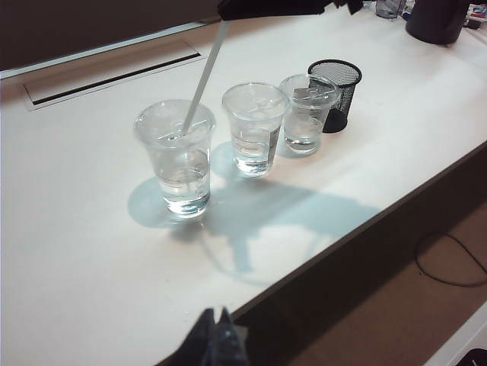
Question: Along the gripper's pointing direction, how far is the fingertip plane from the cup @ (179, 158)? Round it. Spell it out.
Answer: Thirty centimetres

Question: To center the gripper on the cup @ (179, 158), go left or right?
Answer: Left

